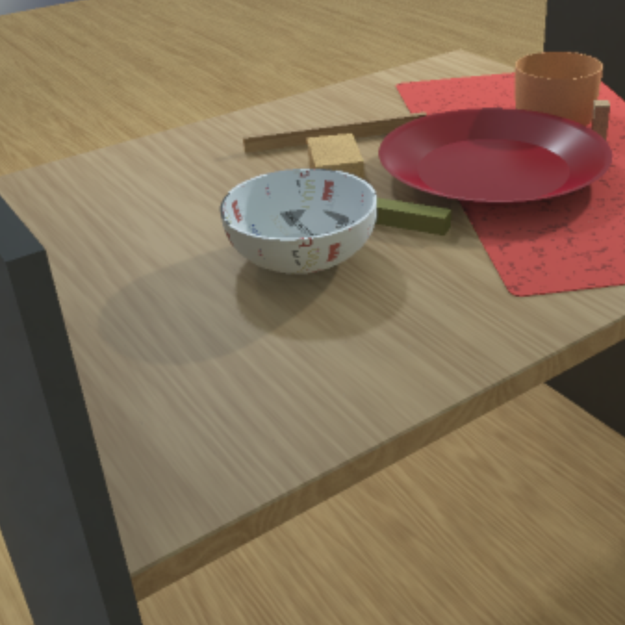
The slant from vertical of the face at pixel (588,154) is 60°.
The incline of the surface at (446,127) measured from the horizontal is 30°.
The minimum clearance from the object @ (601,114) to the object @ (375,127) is 21.6 cm.
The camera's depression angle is 34°.
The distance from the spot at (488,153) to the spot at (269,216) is 31.5 cm.
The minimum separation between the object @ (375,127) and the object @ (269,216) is 20.9 cm.
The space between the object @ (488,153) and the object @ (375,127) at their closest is 2.8 cm.
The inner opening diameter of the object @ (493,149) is 26.8 cm.
